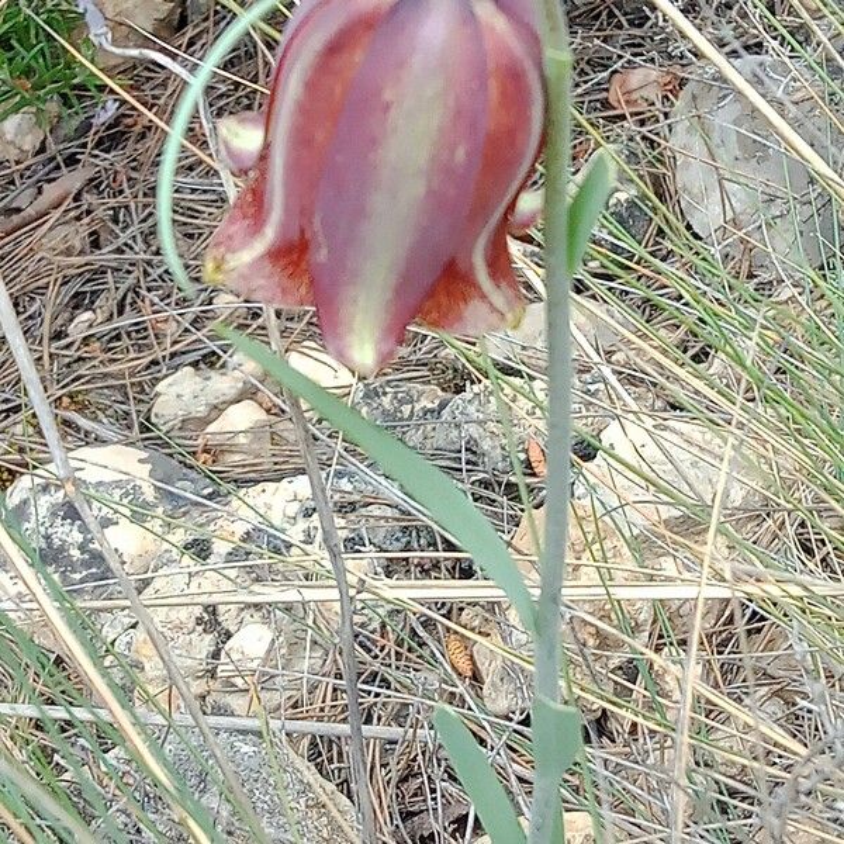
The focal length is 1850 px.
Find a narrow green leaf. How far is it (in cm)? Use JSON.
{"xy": [407, 476], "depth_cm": 25.1}
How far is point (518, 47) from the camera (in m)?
0.231
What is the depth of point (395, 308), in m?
0.238
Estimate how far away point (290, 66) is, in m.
0.235
